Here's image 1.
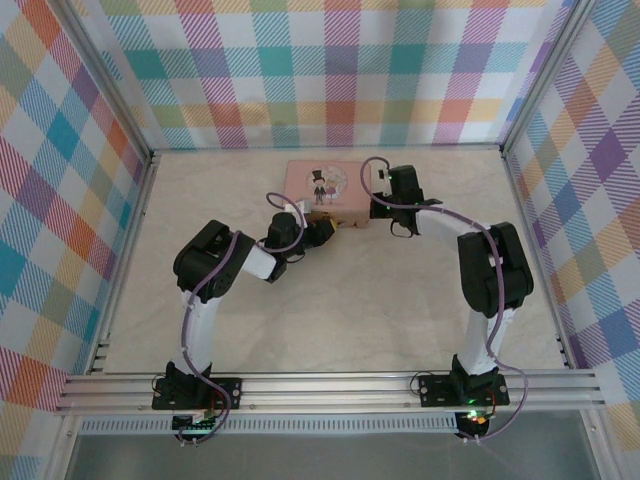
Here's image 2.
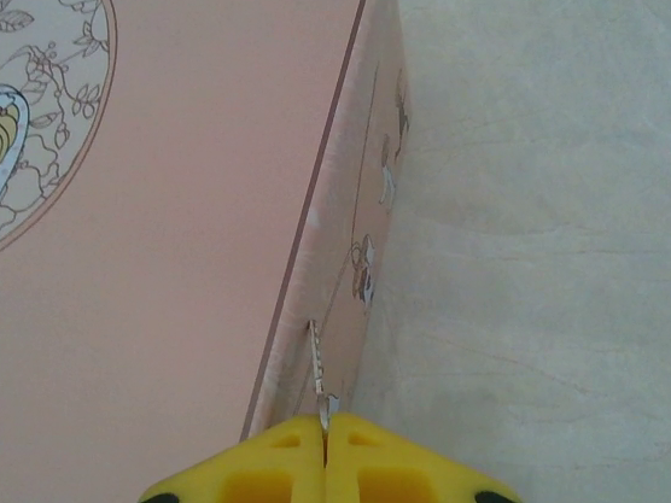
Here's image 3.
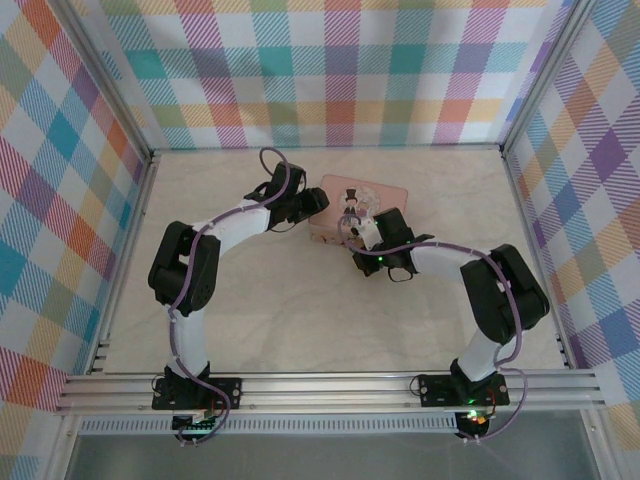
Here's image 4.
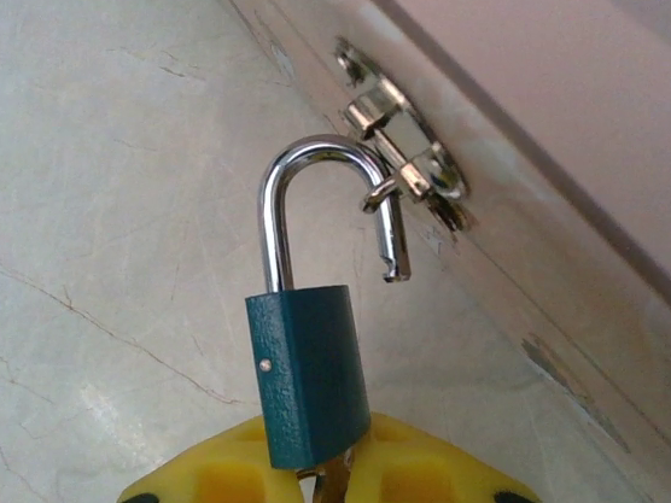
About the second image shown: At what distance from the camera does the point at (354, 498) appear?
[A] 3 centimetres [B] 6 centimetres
B
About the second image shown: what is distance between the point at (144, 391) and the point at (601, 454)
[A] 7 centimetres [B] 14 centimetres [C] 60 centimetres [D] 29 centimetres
B
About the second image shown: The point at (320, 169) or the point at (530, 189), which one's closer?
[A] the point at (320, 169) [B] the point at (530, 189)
A
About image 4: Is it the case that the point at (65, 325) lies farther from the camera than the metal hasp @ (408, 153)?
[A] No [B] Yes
B
